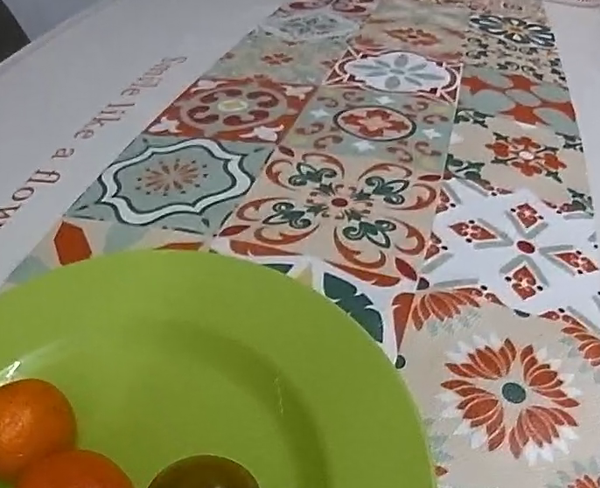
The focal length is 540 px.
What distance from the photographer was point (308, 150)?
32.4cm

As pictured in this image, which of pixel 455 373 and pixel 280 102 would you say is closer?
pixel 455 373

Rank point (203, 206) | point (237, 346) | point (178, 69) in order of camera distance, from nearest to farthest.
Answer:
point (237, 346) < point (203, 206) < point (178, 69)

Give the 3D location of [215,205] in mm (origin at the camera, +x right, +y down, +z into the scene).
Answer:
(-44, -21, 286)

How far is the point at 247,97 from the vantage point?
38.6 cm

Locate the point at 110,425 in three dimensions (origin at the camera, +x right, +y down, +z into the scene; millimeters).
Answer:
(-69, 66, 182)

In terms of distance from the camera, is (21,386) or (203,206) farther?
(203,206)

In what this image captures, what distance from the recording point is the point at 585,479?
16.7 centimetres

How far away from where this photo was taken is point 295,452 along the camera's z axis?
17.0 centimetres

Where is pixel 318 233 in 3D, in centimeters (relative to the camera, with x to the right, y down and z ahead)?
(0.9, -0.5, 26.4)

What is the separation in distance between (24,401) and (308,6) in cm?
52.5

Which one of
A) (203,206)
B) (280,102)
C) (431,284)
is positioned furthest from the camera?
(280,102)

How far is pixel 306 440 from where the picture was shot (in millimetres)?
171

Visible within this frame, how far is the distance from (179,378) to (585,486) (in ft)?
0.527

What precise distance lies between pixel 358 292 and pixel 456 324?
0.148 ft

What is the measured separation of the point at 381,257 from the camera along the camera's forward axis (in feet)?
0.828

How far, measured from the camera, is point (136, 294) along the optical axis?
216mm

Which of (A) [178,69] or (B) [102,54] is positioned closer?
(A) [178,69]

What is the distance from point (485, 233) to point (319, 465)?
156 mm

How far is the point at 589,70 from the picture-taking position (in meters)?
0.446

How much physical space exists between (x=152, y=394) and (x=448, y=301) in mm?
131

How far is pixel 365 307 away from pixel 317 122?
6.32 inches

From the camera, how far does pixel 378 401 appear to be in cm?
17.1
